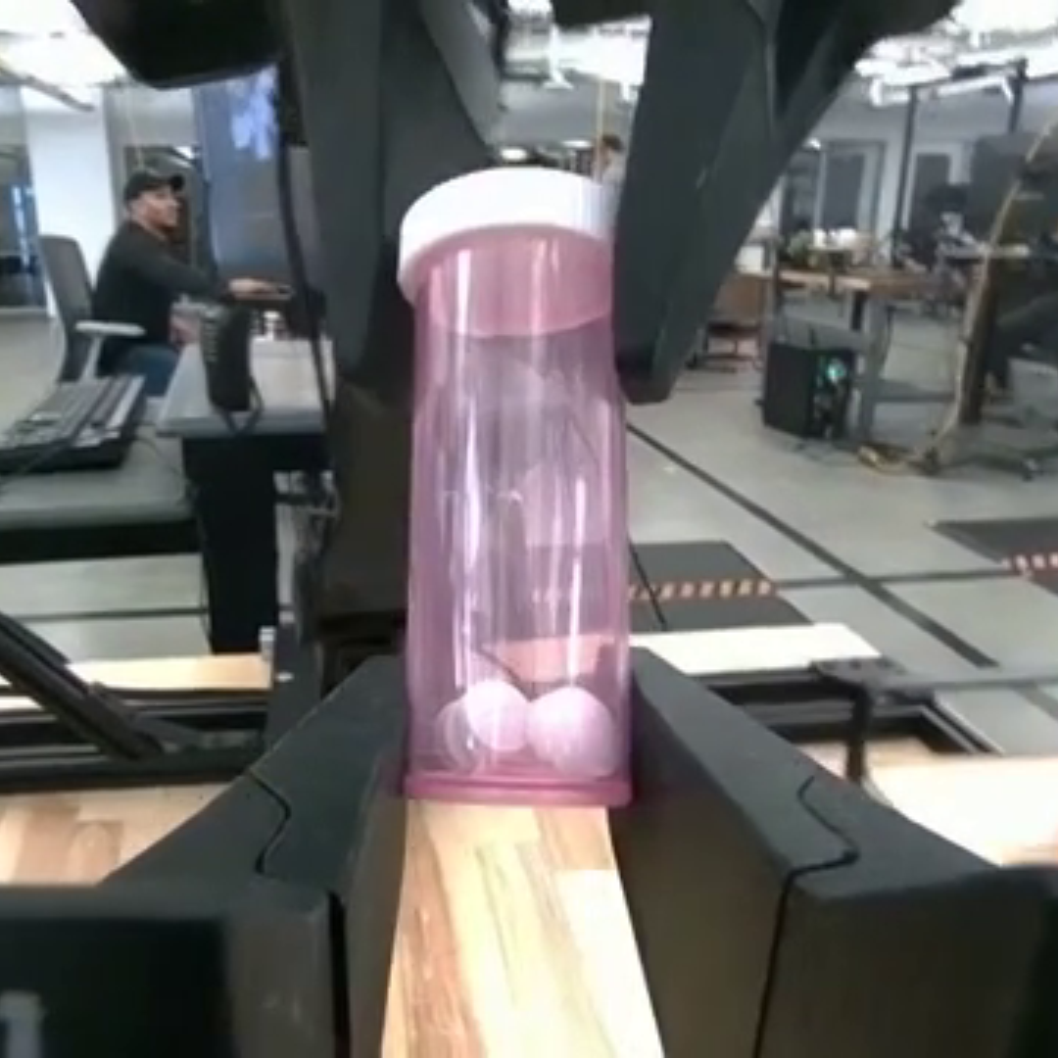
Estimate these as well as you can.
What's the span of the pink bottle along its longest direction (millimetres)? Leave out the unit. 66
The pink bottle — how wide is it in reality (millimetres)? Leave out the unit. 23
